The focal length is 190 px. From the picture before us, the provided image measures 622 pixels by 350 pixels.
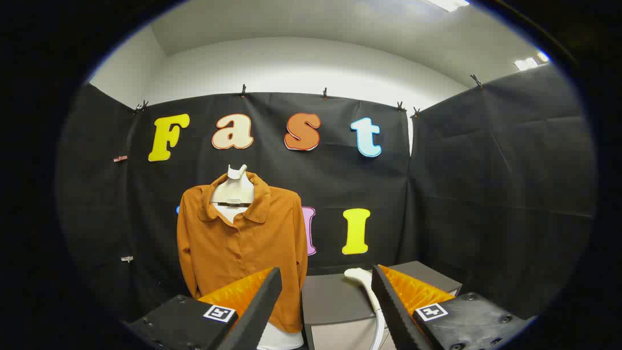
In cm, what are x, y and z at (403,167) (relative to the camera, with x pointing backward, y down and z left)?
(-109.5, -6.3, -59.0)

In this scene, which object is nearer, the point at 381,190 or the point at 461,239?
the point at 461,239

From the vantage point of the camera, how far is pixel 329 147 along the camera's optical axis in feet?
3.35

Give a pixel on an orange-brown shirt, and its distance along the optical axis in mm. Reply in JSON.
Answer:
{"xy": [241, 246], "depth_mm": 488}

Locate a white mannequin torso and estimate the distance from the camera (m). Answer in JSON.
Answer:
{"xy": [234, 191], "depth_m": 0.542}

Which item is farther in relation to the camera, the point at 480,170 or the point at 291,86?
the point at 291,86

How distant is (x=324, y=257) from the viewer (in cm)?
93.3

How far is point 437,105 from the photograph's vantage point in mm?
911

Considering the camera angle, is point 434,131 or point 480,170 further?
point 434,131

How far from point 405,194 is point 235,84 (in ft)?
4.46

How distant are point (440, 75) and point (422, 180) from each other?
1774 mm

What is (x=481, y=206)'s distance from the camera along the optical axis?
1.809 ft

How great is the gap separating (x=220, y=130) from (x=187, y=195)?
564 mm

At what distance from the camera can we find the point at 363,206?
1012mm

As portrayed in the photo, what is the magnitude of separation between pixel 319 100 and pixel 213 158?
723 mm

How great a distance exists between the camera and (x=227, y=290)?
0.09 metres

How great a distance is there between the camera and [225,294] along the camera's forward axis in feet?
0.29

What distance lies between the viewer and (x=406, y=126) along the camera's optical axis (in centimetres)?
115.3

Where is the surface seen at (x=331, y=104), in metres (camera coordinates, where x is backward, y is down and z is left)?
(-1.081, -0.504, -0.119)
